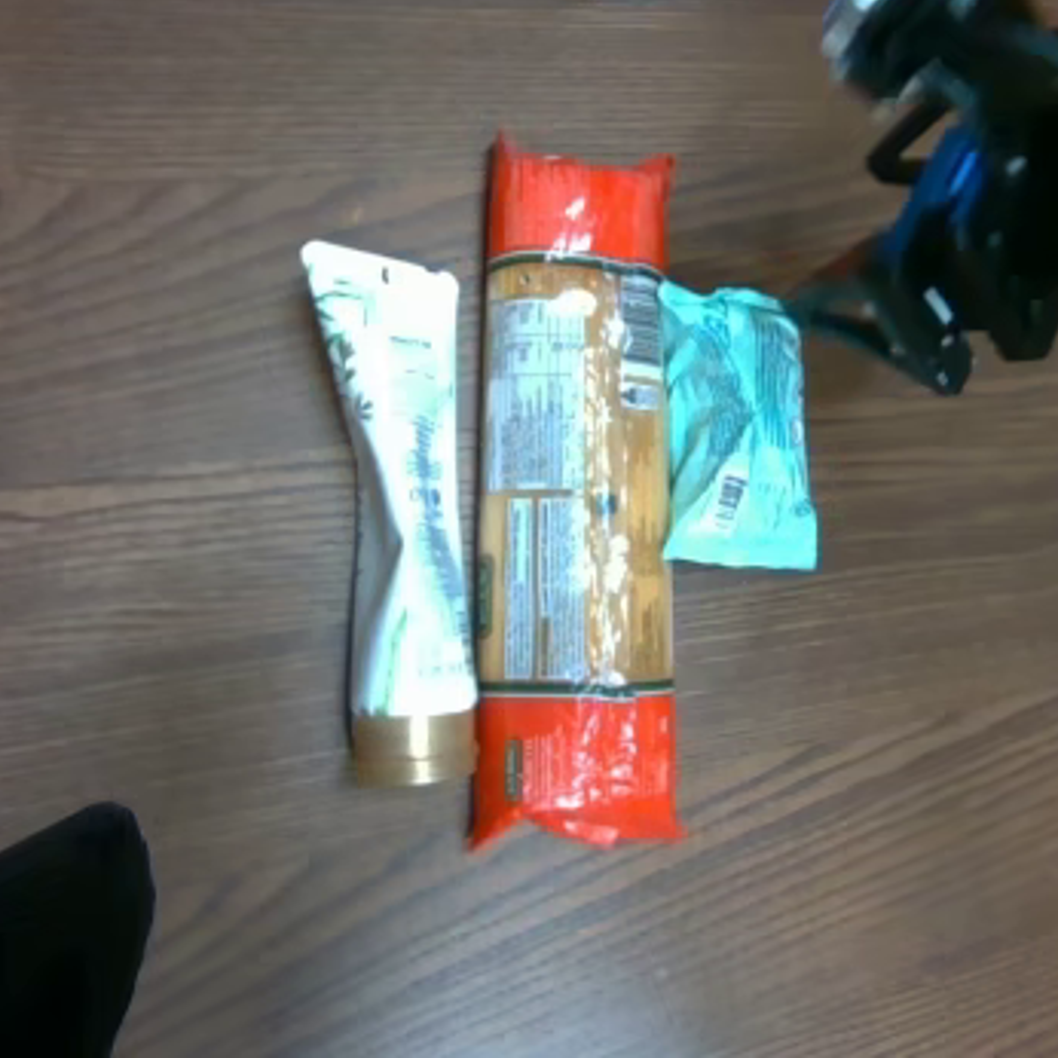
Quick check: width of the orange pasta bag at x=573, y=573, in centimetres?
roughly 7.9 cm
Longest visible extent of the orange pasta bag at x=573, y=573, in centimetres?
roughly 28.3 cm
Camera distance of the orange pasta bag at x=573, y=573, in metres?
roughly 0.405 m
